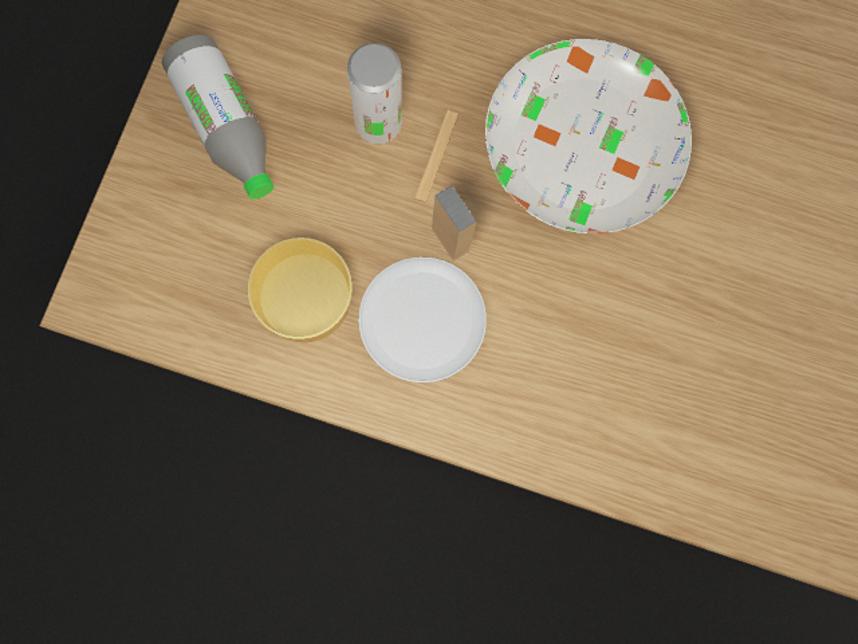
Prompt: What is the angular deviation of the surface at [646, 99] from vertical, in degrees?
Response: roughly 63°

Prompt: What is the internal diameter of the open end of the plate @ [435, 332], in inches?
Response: roughly 5 inches

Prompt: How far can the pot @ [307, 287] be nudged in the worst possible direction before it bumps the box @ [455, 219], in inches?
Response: roughly 4 inches

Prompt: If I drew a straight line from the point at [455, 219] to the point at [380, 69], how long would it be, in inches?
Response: roughly 6 inches

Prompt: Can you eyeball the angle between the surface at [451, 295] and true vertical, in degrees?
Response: roughly 90°

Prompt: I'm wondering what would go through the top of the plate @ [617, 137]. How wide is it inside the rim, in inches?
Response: roughly 9 inches

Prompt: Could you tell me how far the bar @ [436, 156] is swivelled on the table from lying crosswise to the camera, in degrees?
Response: roughly 71°

